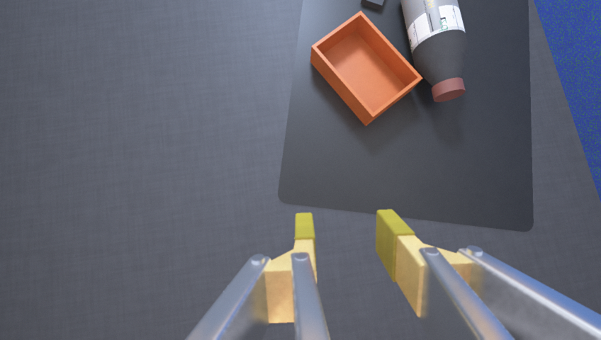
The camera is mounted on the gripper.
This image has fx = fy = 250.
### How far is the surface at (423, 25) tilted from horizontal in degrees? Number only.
53

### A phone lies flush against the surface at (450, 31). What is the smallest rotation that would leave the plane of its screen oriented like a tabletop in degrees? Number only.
4

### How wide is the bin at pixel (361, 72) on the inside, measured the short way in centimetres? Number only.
6.4

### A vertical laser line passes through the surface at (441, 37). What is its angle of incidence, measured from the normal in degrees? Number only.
25

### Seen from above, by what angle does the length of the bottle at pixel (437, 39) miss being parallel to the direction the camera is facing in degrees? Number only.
12

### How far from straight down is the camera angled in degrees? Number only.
9

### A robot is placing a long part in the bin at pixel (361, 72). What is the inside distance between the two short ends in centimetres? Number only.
9.6

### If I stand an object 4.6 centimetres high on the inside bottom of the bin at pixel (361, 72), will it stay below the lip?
No.

